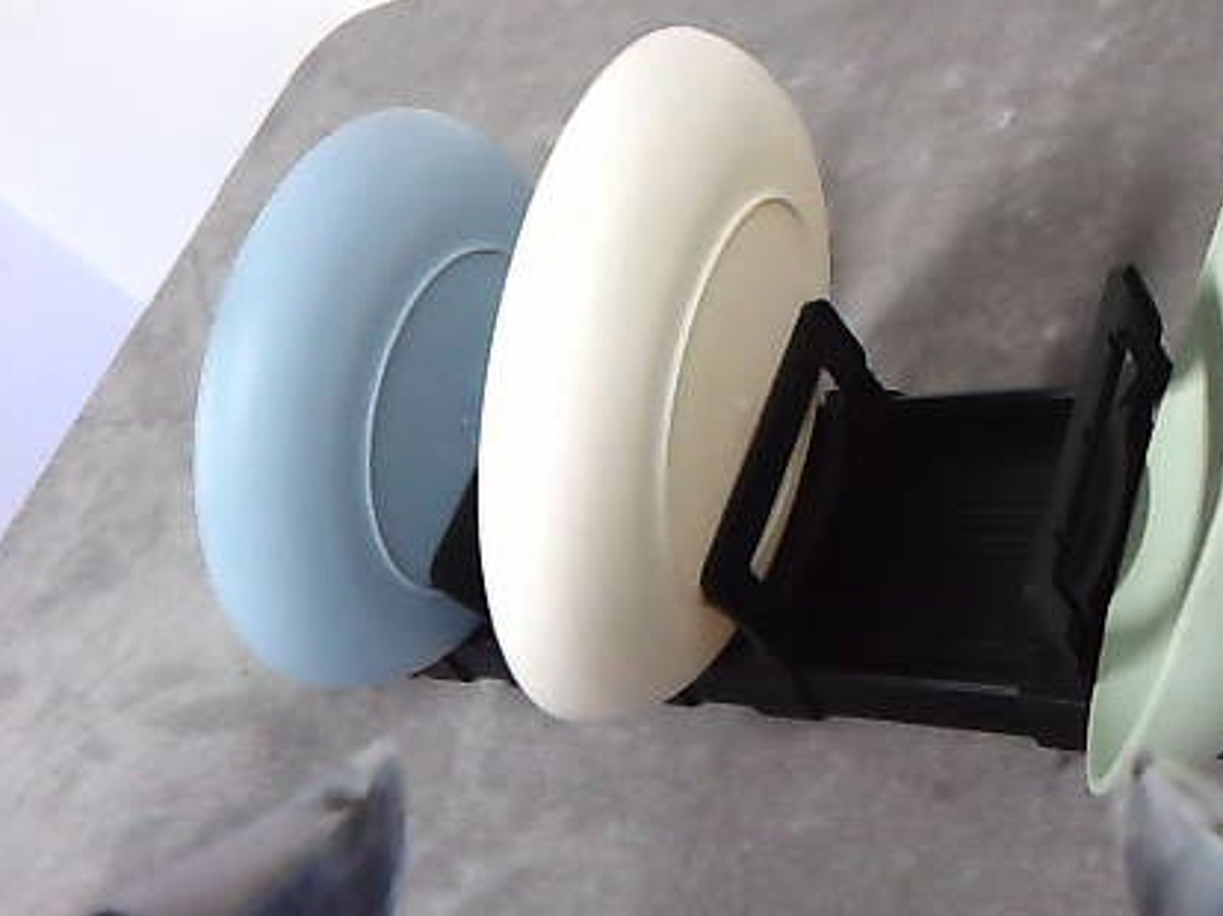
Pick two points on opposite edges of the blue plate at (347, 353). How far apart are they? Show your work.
Actual size ≈ 18.1 cm
Edges: (317, 684), (385, 112)
Size in pixels = √((385 − 317)² + (684 − 112)²) = 576 px
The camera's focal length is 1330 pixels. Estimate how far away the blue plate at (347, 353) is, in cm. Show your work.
Distance from the camera = focal length × actual size / size in pixels = 1330 × 18.1 / 576 = 41.8 cm
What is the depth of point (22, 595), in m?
0.797
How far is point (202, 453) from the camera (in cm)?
37.3
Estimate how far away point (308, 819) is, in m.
0.112
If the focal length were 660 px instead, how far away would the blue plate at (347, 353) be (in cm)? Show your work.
Distance from the camera = focal length × actual size / size in pixels = 660 × 18.1 / 576 = 20.7 cm
